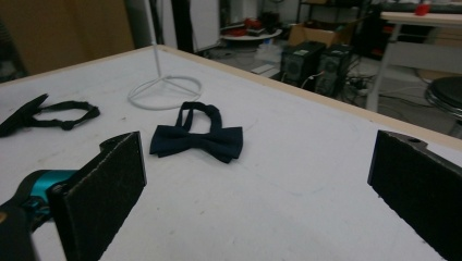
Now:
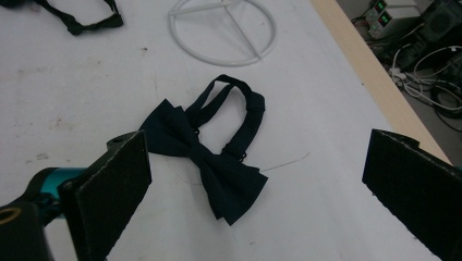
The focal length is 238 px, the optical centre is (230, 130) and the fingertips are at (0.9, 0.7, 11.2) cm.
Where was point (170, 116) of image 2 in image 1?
[166, 131]
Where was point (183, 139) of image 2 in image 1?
[183, 136]
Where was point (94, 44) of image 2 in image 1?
[85, 129]
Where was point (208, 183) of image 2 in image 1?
[212, 147]
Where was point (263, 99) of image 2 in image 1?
[214, 106]
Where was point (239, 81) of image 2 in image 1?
[195, 102]
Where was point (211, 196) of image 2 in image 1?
[218, 154]
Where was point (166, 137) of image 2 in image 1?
[168, 142]
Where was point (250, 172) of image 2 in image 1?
[232, 130]
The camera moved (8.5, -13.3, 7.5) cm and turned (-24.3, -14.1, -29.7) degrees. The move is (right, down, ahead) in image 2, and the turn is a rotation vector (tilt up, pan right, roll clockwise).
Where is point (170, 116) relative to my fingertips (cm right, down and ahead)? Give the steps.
Match in image 1: (166, 131)
Lens distortion: small
Without the rotation = (166, 131) rotated by (24.3, 14.1, 29.7) degrees = (257, 9)
Parallax in y = 9 - 116 = -107 px
Pixels from centre = 9 - 130 = -121 px
Depth = (focal length * move down - pixels from centre * move ahead) / parallax = (238 * (-13.3) - (-121) * 7.5) / (-107) = (-3165.4 - (-907.5)) / (-107) = -2257.9 / (-107) = 21.1 cm
Right of the camera = (x - centre x) * depth / focal length = (170 - 230) * 21.1 / 238 = -5.3 cm
Down from the camera = (y - centre y) * depth / focal length = (116 - 130) * 21.1 / 238 = -1.2 cm
From the fingertips = (right, down, depth) - fingertips = (-5.3, -1.2, 21.1) - (0.9, 0.7, 11.2) = (-6.2, -1.9, 9.9) cm
Between the fingers? no
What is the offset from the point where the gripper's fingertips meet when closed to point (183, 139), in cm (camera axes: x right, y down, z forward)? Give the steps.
Match in image 1: (183, 136)
Lens distortion: small
Without the rotation = (183, 136) rotated by (24.3, 14.1, 29.7) degrees = (270, 23)
Parallax in y = 23 - 139 = -116 px
Pixels from centre = 23 - 130 = -107 px
Depth = (focal length * move down - pixels from centre * move ahead) / parallax = (238 * (-13.3) - (-107) * 7.5) / (-116) = (-3165.4 - (-802.5)) / (-116) = -2362.9 / (-116) = 20.4 cm
Right of the camera = (x - centre x) * depth / focal length = (183 - 230) * 20.4 / 238 = -4.0 cm
Down from the camera = (y - centre y) * depth / focal length = (139 - 130) * 20.4 / 238 = 0.8 cm
From the fingertips = (right, down, depth) - fingertips = (-4.0, 0.8, 20.4) - (0.9, 0.7, 11.2) = (-4.9, 0.1, 9.2) cm
Between the fingers? no
